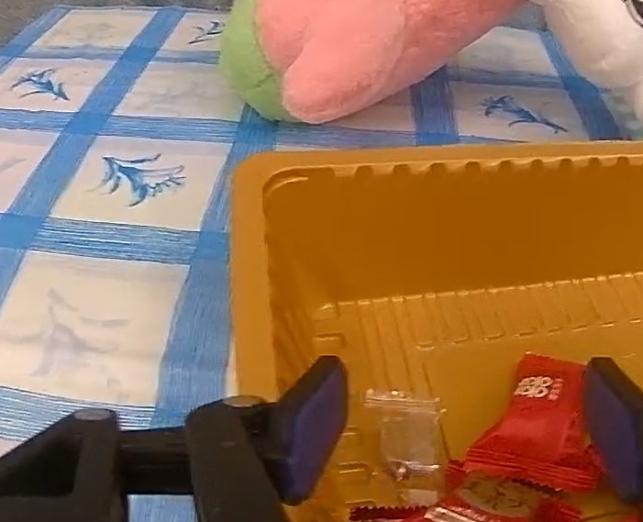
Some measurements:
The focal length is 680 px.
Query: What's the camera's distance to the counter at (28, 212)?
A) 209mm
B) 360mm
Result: B
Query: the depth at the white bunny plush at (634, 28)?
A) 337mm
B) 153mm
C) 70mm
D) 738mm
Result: A
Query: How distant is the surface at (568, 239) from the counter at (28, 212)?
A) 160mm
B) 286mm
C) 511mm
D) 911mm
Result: B
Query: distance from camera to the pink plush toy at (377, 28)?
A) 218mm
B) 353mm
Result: B
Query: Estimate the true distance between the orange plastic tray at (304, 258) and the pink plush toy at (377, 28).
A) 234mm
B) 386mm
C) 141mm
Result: C
